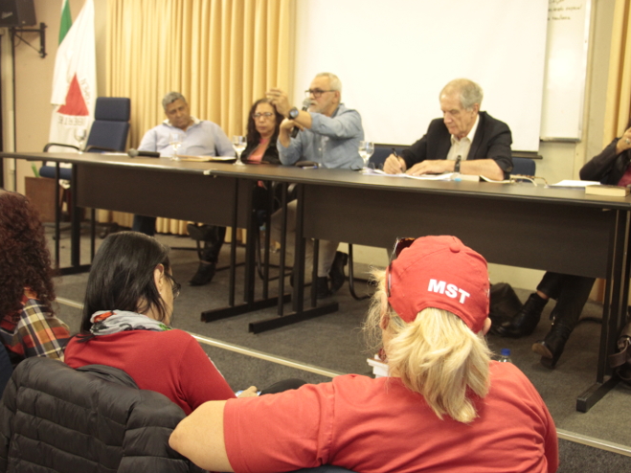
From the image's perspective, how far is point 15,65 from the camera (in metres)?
6.55

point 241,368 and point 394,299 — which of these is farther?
point 241,368

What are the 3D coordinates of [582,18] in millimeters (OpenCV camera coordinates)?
(1492, -1216, 3324)

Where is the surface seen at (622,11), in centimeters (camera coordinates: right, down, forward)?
(161, -117, 311)

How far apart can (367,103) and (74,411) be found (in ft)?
12.2

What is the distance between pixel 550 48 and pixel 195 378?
3171 mm

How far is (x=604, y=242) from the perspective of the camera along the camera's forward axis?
1.99 metres

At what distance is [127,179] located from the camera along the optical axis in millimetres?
3379

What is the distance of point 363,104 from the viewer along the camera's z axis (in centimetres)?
424

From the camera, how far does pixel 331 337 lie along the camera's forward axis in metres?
2.63

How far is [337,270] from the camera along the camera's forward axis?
11.3 ft

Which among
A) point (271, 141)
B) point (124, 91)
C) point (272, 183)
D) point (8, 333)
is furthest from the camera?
point (124, 91)

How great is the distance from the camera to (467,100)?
2.89 m

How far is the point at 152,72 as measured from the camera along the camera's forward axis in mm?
5290

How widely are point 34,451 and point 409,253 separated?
1.78 ft

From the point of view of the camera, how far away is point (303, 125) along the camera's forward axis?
127 inches

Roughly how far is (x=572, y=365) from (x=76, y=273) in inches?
112

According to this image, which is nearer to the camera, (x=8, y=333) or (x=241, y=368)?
(x=8, y=333)

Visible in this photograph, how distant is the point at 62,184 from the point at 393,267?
4.97 m

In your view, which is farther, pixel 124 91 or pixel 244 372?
pixel 124 91

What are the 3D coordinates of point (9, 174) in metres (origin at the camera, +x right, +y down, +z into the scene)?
(-3.38, -0.68, 6.80)

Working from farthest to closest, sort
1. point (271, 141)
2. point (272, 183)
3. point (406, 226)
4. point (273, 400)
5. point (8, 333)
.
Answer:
point (271, 141) > point (272, 183) > point (406, 226) > point (8, 333) > point (273, 400)

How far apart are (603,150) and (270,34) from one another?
2.68 metres
